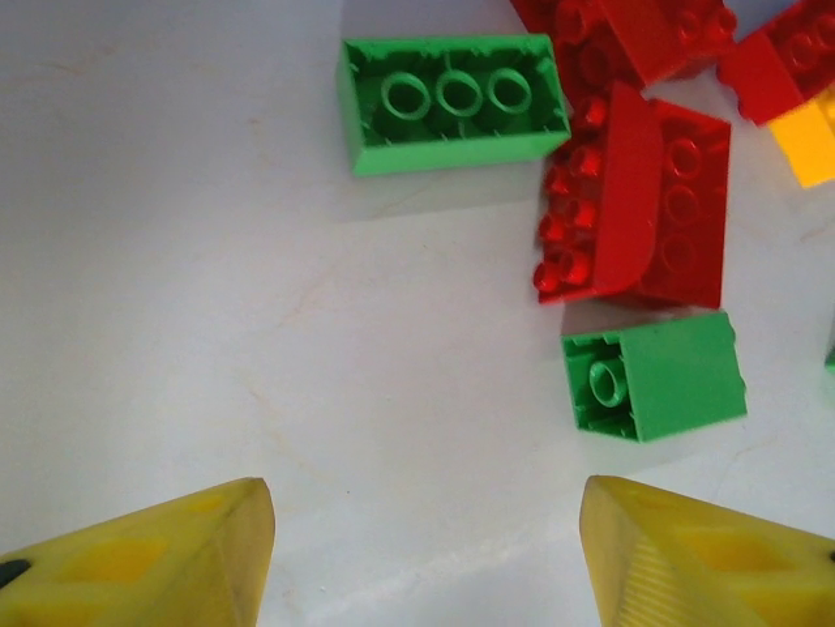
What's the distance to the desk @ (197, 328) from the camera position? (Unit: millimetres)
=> ~141 mm
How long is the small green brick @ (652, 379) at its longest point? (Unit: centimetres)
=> ~4.7 cm
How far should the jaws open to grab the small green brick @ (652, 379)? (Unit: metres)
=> ~0.031 m
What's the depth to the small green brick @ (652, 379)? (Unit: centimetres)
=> ~14.0 cm
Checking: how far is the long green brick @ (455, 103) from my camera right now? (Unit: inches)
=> ~6.0 in
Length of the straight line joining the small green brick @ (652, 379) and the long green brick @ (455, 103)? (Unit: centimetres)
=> ~9.7 cm
